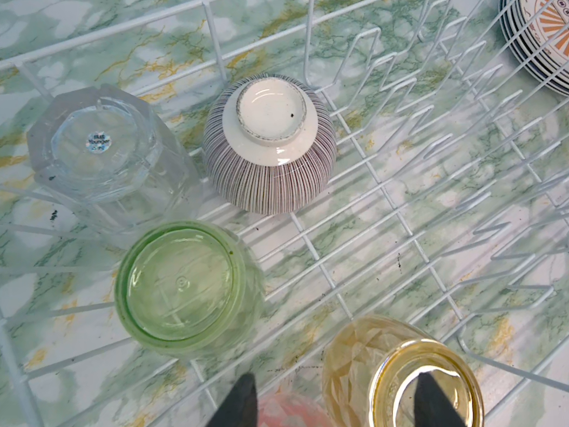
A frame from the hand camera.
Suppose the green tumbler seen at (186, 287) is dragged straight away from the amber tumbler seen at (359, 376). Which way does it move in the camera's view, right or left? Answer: left
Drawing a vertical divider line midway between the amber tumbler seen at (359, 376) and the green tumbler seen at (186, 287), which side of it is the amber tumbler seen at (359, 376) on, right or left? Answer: right
